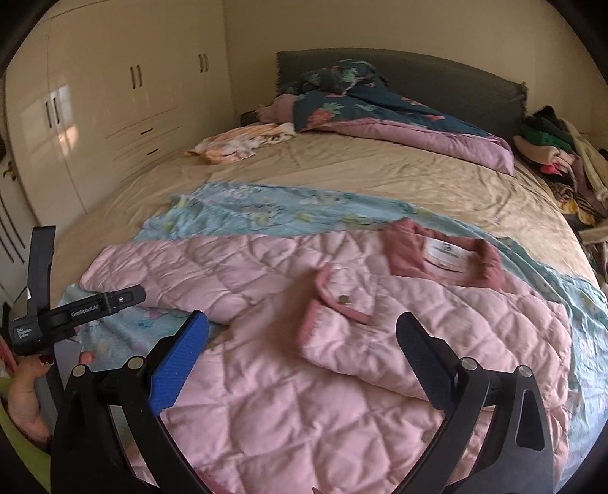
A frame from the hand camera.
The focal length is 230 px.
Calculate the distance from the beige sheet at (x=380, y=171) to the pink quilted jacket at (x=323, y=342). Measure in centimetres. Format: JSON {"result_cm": 63.6}
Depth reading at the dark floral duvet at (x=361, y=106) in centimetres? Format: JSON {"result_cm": 101.2}
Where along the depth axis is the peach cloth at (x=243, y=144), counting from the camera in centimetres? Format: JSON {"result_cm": 93.2}
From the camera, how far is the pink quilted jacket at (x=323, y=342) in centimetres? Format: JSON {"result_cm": 22.3}
